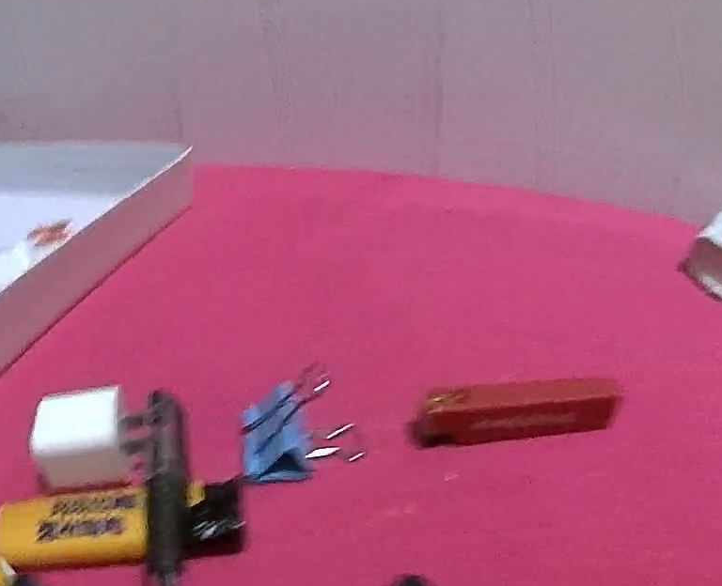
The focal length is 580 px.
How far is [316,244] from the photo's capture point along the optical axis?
1.080 feet

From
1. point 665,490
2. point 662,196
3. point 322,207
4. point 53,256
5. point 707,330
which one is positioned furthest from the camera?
point 662,196

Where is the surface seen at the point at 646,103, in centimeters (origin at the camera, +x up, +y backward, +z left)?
(15.2, -38.9, -22.2)

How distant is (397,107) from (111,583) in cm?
36.9

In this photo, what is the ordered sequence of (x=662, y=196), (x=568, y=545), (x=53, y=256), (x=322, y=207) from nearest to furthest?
1. (x=568, y=545)
2. (x=53, y=256)
3. (x=322, y=207)
4. (x=662, y=196)

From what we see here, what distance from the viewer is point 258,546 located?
0.16m

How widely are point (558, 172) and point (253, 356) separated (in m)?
0.30

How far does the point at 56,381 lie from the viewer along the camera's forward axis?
8.59 inches

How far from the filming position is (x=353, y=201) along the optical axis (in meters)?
0.39

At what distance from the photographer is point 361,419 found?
0.21m

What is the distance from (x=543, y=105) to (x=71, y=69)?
1.196 ft

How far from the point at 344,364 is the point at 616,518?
0.12m

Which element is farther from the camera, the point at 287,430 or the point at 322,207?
the point at 322,207

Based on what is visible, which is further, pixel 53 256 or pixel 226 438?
pixel 53 256

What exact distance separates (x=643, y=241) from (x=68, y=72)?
1.486 feet

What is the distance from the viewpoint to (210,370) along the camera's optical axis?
0.23 meters

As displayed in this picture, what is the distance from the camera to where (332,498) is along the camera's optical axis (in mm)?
177

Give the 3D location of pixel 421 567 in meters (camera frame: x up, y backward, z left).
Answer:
(-0.079, -0.157, -0.021)

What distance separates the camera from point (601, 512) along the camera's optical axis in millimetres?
178

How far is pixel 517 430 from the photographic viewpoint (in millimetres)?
203

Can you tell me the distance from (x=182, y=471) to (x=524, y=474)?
11.6 centimetres

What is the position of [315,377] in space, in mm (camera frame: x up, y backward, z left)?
(-33, -229, 18)

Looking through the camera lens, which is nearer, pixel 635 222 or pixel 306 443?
pixel 306 443
